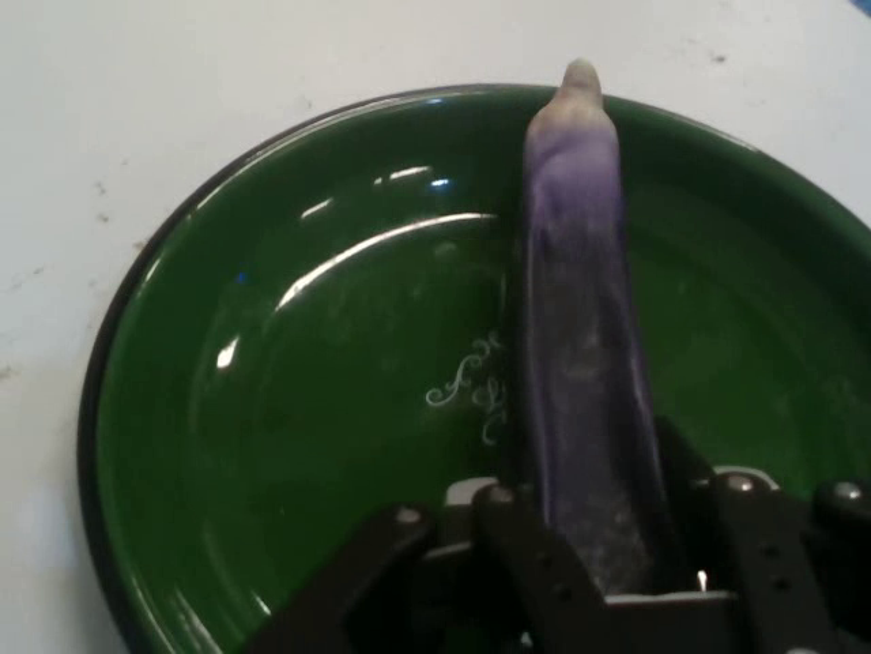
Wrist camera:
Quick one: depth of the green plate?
about 240 millimetres
